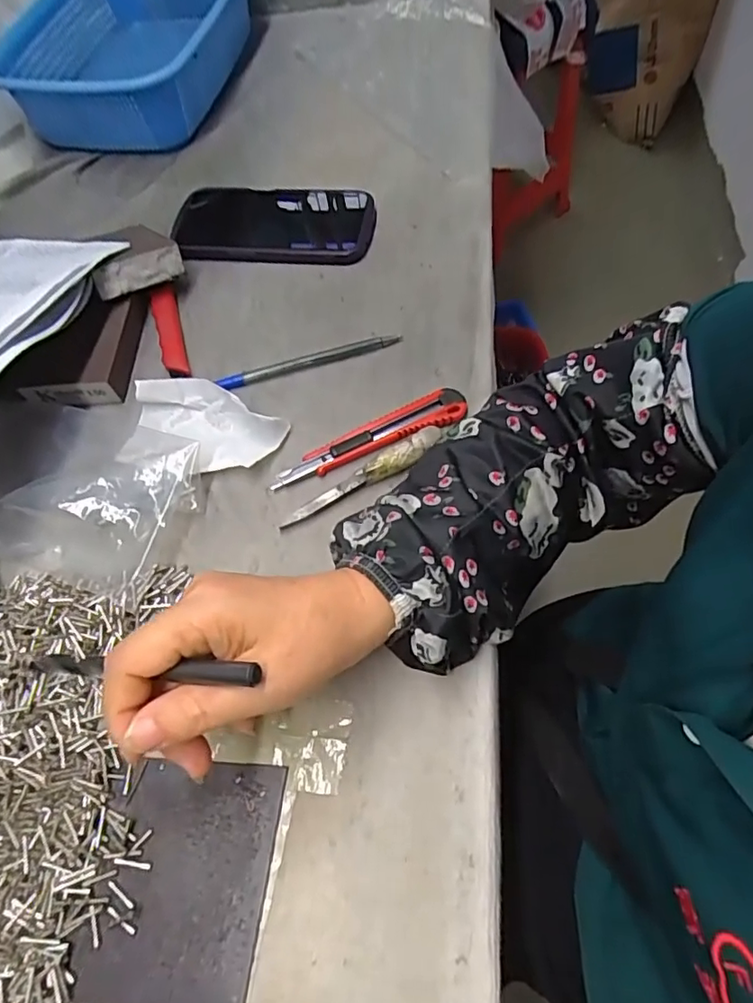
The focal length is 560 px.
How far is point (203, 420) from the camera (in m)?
0.360
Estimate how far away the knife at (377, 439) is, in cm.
36.8
